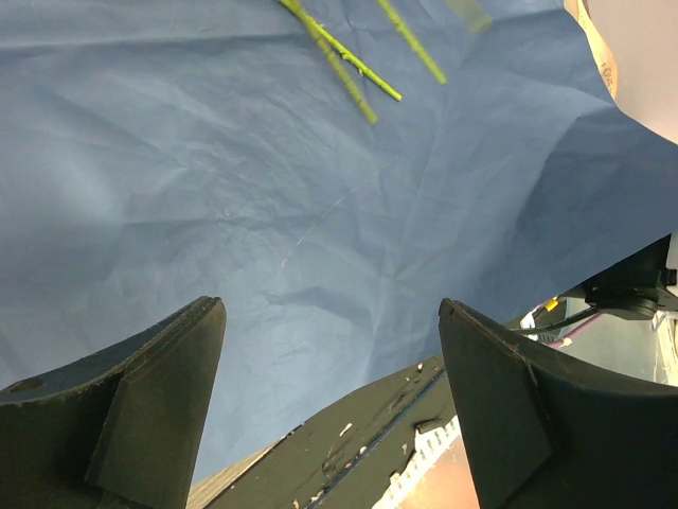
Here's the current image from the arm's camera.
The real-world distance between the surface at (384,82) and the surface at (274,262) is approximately 17.0 cm.
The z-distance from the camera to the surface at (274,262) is 28.8 cm.
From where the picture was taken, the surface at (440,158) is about 37.4 cm away.
